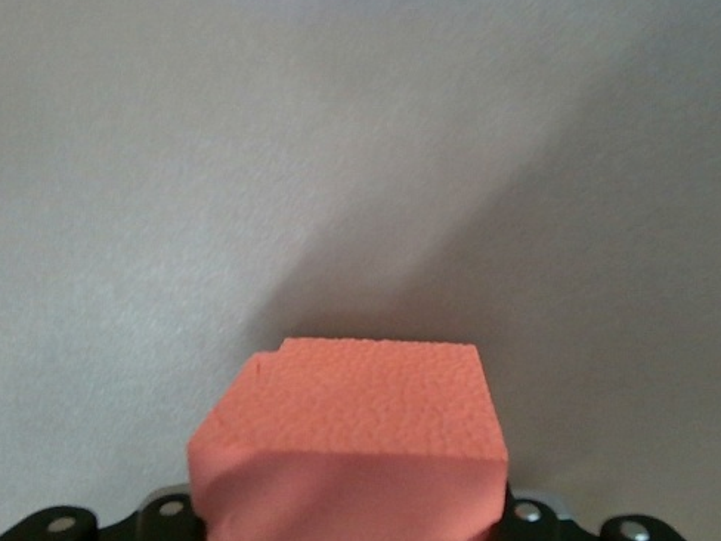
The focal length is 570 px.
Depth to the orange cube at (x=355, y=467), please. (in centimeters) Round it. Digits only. 10
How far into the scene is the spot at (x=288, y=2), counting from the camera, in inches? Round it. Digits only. 6
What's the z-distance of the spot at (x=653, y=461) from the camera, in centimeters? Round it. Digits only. 16
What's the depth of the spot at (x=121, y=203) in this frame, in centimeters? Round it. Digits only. 16
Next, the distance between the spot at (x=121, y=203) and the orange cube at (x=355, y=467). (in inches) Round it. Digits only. 4
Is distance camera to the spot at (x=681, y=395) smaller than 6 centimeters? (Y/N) N.
